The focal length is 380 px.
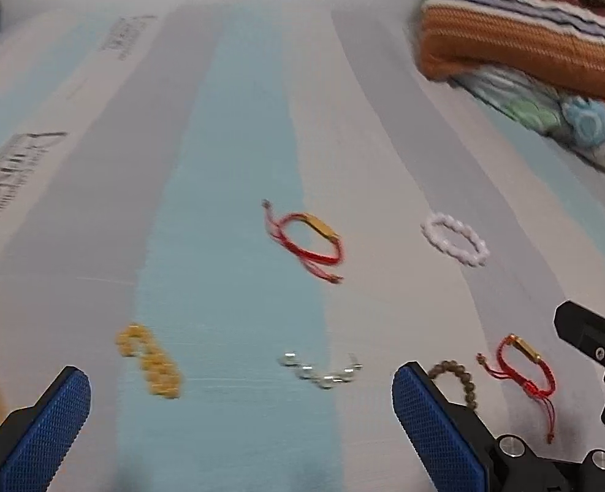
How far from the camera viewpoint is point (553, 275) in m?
0.380

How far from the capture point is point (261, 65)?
2.213 ft

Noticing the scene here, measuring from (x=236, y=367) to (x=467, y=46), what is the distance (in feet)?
2.642

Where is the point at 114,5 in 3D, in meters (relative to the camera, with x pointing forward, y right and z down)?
(0.869, -0.525, -0.744)

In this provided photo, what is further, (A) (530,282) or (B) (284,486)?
(A) (530,282)

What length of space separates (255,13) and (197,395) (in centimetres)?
99.4

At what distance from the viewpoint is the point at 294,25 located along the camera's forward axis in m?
0.863

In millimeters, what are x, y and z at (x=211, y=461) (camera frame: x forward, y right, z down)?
(203, -52, 134)

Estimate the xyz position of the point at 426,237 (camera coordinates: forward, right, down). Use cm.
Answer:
(38.2, 13.1, -1.0)

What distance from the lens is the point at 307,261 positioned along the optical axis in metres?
0.330

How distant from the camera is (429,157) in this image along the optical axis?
0.520m

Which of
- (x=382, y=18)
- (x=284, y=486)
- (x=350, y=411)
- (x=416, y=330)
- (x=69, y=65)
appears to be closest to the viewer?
(x=284, y=486)

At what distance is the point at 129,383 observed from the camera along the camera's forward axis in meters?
0.226

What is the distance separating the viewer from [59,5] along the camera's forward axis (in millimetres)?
821

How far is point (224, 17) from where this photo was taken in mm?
858

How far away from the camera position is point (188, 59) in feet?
2.211

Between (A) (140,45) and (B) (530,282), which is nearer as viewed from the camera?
(B) (530,282)

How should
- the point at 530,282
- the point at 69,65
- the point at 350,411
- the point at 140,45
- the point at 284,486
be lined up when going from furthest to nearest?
the point at 140,45 > the point at 69,65 > the point at 530,282 > the point at 350,411 > the point at 284,486

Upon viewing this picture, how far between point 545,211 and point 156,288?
0.531 metres

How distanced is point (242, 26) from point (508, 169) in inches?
27.26

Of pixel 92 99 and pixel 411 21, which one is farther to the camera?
pixel 411 21

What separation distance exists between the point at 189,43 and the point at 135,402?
76.8cm
